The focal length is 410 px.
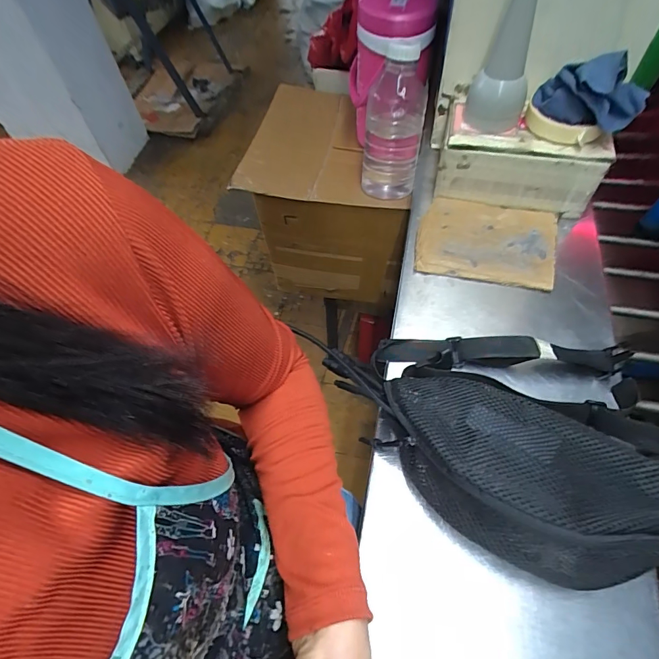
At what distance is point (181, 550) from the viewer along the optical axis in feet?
0.612

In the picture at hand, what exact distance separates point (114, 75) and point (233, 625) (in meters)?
1.965

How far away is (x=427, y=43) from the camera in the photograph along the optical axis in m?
0.685

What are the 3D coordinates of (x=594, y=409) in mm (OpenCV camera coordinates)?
(246, 74, 382)

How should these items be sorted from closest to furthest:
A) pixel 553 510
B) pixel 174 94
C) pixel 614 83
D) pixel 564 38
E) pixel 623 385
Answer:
pixel 553 510 < pixel 623 385 < pixel 614 83 < pixel 564 38 < pixel 174 94

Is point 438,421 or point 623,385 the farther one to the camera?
point 623,385

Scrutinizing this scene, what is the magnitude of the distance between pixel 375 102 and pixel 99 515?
641mm

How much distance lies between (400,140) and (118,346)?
601 millimetres

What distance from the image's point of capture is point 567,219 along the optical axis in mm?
554

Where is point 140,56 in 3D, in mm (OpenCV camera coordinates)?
(-1030, -1485, 2240)

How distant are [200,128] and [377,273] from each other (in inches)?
66.55

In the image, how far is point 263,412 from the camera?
0.346 meters

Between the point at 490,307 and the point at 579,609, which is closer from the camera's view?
the point at 579,609

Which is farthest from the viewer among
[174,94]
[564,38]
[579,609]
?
[174,94]

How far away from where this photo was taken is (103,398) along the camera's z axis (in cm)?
15.9

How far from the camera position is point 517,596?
327mm

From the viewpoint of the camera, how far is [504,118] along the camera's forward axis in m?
0.506

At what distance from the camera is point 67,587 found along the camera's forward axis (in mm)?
159

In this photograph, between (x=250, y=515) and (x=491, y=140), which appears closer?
(x=250, y=515)

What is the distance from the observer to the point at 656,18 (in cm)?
48.1

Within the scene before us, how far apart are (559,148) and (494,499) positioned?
1.376 ft

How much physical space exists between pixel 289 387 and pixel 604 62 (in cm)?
48.9

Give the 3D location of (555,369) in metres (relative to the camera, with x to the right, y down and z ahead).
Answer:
(0.241, 0.042, 0.438)
